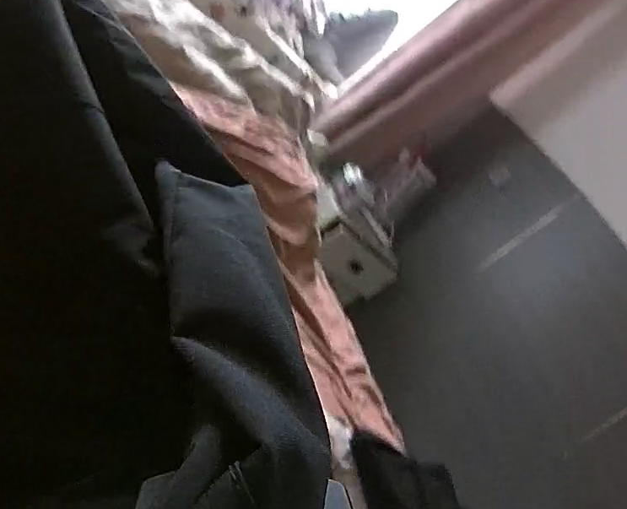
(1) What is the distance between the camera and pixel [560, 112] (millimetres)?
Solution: 1842 millimetres.
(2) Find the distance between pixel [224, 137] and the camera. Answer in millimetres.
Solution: 872 millimetres.
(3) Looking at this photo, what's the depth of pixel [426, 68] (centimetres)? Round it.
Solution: 173 centimetres.
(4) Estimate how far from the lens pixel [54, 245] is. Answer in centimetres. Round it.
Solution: 13 centimetres.
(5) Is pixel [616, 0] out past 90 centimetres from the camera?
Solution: Yes.
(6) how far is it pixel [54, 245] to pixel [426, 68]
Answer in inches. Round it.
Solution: 71 inches.
